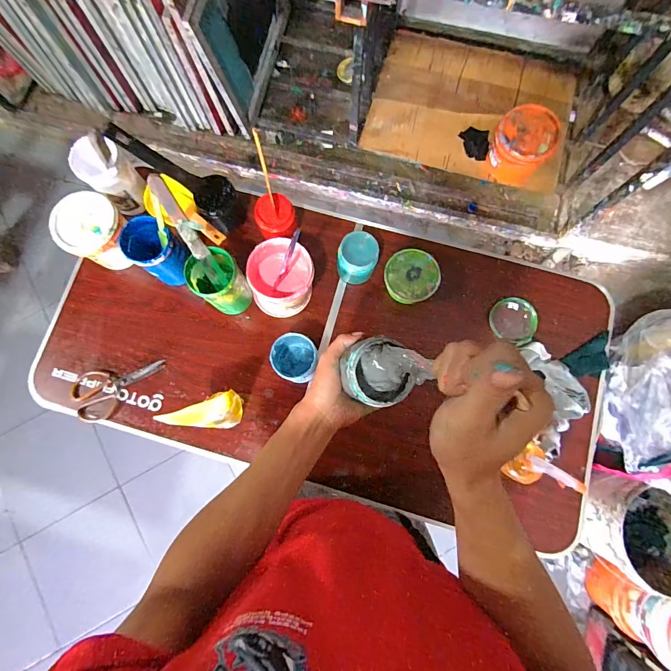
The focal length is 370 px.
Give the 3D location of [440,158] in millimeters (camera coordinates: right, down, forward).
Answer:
(431, -729, 1509)

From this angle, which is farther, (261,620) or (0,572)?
(0,572)

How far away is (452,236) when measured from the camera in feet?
5.032

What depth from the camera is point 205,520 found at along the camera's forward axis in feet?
1.314

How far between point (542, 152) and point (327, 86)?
3.020ft

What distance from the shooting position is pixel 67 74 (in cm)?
138.8

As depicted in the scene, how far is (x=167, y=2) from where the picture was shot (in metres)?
1.047

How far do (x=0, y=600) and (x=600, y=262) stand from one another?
265.8 centimetres

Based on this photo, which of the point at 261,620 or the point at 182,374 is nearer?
the point at 261,620

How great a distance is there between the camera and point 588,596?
1.281 meters

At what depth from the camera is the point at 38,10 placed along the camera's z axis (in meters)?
1.149

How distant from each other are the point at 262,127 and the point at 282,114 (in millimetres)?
101

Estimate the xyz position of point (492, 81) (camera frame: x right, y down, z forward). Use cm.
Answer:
(65.3, -105.9, 152.7)

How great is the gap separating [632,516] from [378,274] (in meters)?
1.211

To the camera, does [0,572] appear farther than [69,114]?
No

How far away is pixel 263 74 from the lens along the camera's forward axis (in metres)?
1.499

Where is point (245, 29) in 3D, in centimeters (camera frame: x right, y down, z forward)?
(-33.1, -112.4, 134.6)

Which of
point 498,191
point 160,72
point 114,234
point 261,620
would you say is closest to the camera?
point 261,620

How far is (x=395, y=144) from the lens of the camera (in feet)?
5.031

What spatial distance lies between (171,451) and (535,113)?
185.7cm

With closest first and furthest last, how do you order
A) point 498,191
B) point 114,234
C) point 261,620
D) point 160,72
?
point 261,620 < point 114,234 < point 160,72 < point 498,191

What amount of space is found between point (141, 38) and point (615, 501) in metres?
2.020

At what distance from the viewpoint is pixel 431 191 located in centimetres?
147.2
